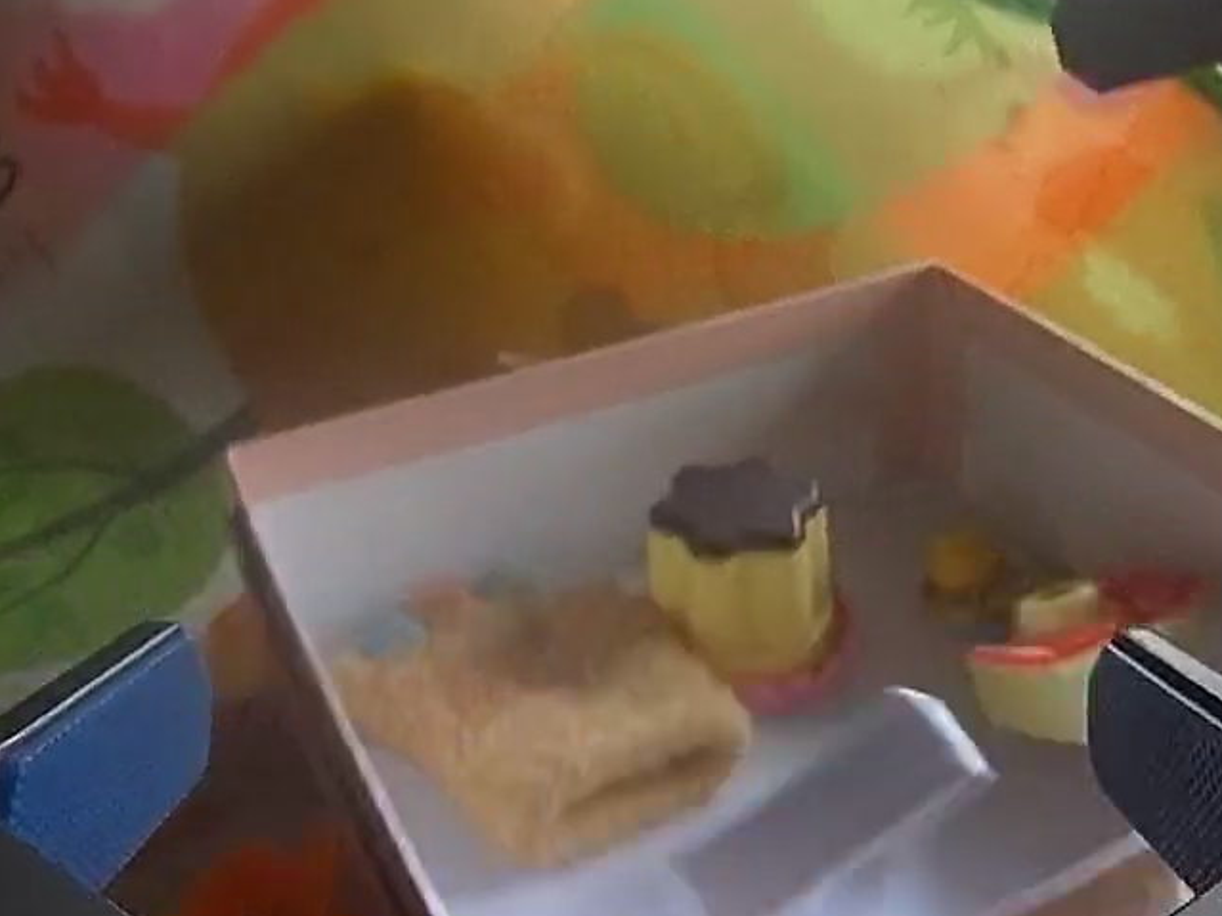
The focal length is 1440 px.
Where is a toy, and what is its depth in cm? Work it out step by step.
Pixel: (739, 538)
Edges: (725, 465), (763, 711)
Apparent span = √((763 − 725)² + (711 − 465)²) = 249 px
Physical span ≈ 5.8 cm
Distance = focal length × physical span ÷ apparent span = 1440 × 5.8 ÷ 249 = 33.5 cm
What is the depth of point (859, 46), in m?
0.45
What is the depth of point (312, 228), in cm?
43.7
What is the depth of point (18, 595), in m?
0.38
